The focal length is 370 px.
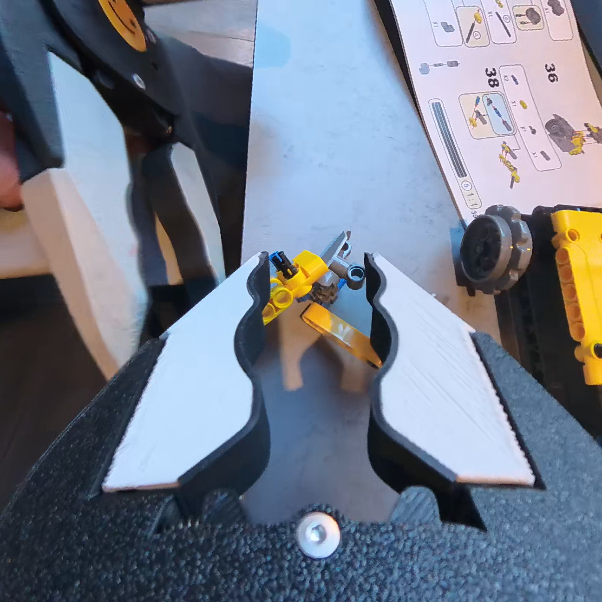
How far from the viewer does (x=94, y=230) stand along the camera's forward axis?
11.2 cm

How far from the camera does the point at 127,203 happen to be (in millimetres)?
126

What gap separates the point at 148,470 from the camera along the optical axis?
0.066 m

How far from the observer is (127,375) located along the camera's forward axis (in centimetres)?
8.5

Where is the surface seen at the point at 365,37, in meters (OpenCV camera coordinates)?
(0.039, -0.156, 0.218)

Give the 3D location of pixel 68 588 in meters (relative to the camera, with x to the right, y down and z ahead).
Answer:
(-0.030, 0.038, 0.052)

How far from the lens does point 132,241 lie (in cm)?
12.3

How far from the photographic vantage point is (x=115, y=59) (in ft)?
0.456

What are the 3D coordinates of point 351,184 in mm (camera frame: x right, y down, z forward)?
(27, -59, 189)

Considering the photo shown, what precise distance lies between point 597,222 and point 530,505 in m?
0.148

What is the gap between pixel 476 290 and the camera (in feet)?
0.593

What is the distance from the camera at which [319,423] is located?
15.5 cm

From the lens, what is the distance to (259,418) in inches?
2.94
